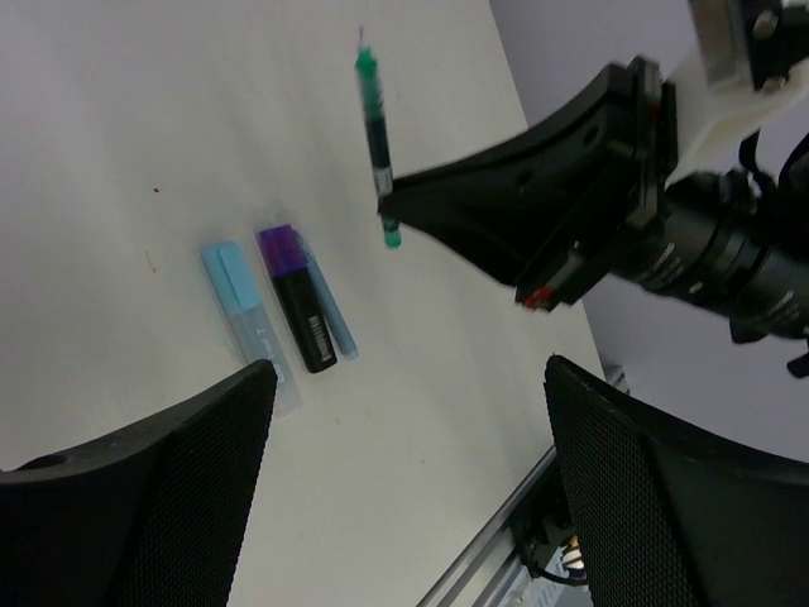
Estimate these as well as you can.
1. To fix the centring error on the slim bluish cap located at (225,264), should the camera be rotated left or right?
left
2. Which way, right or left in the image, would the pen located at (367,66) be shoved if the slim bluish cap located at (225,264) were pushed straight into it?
right
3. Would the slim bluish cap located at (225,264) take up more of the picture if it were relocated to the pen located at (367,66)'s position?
yes
